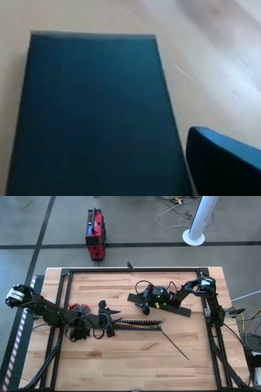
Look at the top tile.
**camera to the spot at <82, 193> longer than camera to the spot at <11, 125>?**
No.

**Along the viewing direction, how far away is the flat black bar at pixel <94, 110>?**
10.8 cm.

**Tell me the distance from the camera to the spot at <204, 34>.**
16.8 cm.

